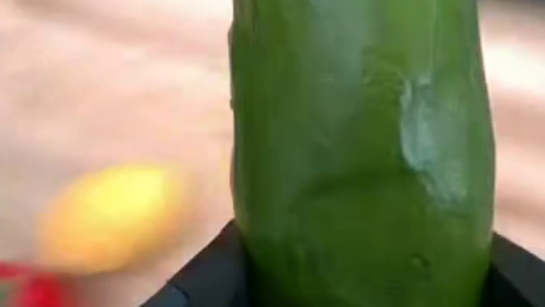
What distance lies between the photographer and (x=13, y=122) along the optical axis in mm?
389

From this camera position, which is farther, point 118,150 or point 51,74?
point 51,74

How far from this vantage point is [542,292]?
6.9cm

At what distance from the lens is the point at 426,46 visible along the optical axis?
0.068 m

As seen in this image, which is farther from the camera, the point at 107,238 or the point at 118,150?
the point at 118,150

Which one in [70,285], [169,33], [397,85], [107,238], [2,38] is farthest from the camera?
[2,38]

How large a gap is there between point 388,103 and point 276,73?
16 millimetres

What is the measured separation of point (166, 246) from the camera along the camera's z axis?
33.0cm

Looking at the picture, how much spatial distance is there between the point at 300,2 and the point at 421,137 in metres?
0.025

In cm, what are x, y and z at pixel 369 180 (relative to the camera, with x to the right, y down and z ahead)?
(1.3, 0.4, 7.0)

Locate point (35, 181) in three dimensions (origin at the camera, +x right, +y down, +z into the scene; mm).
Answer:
(-163, 20, 368)

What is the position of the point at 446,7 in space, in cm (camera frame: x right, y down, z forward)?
(2.4, -2.0, 6.9)

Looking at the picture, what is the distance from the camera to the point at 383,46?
68 mm

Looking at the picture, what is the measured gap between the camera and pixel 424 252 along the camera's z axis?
70 millimetres

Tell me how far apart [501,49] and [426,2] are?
0.916 ft

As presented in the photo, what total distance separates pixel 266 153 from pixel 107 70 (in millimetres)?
336

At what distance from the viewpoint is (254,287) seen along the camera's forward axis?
0.269 ft

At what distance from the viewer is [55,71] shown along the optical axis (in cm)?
39.4

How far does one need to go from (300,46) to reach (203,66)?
0.302 metres

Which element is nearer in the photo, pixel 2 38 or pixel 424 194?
pixel 424 194

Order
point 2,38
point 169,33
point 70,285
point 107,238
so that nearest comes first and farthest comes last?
point 107,238, point 70,285, point 169,33, point 2,38

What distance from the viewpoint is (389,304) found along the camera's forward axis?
0.071 m
